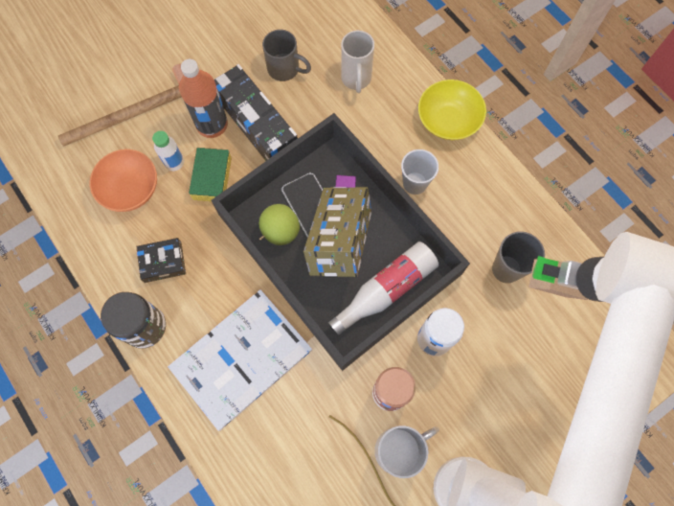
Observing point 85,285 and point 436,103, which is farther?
point 436,103

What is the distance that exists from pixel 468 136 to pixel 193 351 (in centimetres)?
68.6

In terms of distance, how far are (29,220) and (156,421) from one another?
2.932 ft

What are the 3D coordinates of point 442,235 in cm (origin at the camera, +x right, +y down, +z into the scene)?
(19.6, -3.3, 113.4)

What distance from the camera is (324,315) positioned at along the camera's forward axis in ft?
3.81

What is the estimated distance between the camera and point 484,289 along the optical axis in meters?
1.18

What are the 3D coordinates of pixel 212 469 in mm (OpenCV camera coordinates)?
(-223, 386, 1084)

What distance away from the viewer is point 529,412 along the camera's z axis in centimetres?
111.1

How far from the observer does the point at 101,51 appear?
135.0 cm

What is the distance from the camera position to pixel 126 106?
128.3cm

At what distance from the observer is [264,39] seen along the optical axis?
1260mm

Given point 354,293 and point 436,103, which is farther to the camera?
point 436,103

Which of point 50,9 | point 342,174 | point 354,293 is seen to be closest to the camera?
point 354,293

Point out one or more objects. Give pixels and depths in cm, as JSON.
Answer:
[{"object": "hammer", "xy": [123, 112], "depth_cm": 127.5}, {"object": "can", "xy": [393, 389], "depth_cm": 100.5}, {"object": "mug", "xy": [357, 66], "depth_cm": 122.3}]

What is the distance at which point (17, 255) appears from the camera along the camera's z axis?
2203 millimetres

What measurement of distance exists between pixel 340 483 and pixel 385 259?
42.2cm

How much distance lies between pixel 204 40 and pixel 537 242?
837mm

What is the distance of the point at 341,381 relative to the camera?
3.705ft
